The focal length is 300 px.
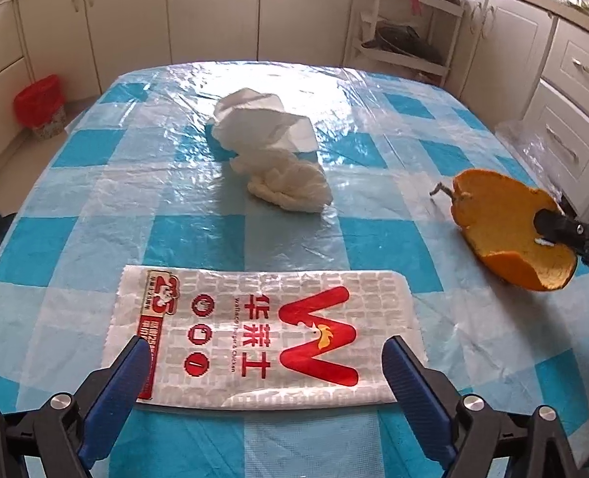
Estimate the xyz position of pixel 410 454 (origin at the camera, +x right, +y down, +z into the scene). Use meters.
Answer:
(0.051, 0.088, 0.096)

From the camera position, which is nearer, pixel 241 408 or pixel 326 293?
pixel 241 408

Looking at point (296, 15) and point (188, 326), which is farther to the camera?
point (296, 15)

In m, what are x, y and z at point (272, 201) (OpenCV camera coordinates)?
(-0.013, -0.023, 0.180)

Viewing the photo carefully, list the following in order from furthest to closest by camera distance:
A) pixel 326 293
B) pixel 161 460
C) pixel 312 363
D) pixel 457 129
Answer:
pixel 457 129
pixel 326 293
pixel 312 363
pixel 161 460

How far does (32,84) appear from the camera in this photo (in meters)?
0.82

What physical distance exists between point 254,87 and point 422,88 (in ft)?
0.84

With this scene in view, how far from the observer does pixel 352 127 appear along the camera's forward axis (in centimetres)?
26.4

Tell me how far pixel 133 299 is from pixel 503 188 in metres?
0.23

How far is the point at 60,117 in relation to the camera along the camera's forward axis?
947mm

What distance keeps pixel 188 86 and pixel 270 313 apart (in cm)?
28.3

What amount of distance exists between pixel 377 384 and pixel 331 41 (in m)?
1.30

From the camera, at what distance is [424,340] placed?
0.13 meters

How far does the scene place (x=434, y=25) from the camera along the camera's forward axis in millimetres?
941

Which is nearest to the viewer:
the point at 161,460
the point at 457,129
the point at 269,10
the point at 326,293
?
the point at 161,460

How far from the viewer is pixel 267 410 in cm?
10.5

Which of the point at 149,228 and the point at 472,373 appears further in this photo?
the point at 149,228

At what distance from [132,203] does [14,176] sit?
3.869ft

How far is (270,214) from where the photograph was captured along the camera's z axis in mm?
177

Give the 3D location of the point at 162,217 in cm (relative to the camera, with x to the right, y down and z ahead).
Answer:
(-7.8, -1.4, 16.6)

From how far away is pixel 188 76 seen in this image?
0.31m

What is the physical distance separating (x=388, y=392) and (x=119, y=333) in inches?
4.82

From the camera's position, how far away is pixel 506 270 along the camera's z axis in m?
0.15
